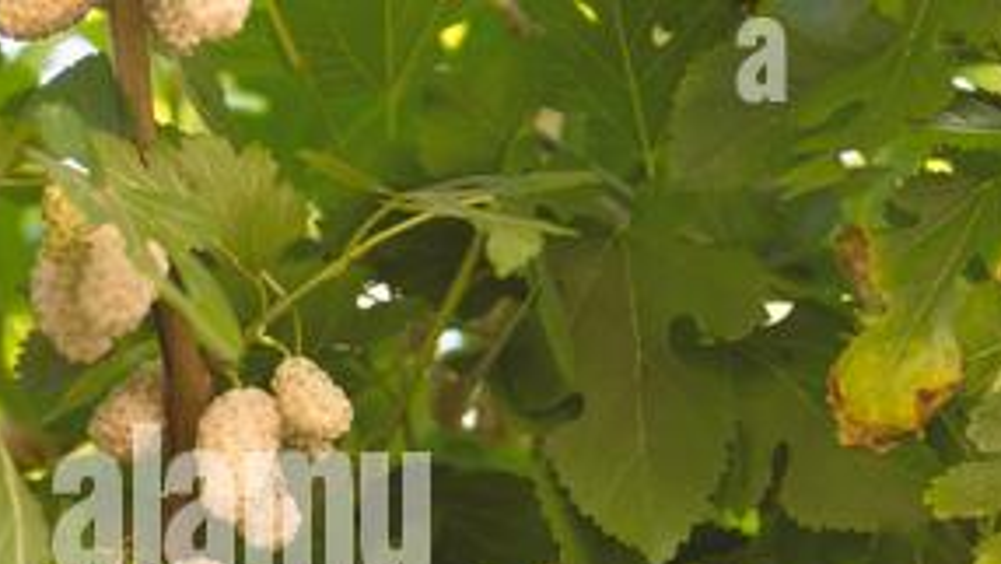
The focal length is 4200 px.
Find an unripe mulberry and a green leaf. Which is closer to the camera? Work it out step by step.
Unripe mulberry: pixel (92, 296), depth ≈ 63.2 cm
Green leaf: pixel (649, 383), depth ≈ 70.2 cm
Comparison: 63.2 < 70.2
Answer: unripe mulberry
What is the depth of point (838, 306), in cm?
73.1
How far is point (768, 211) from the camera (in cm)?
76.2
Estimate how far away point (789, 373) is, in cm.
72.2
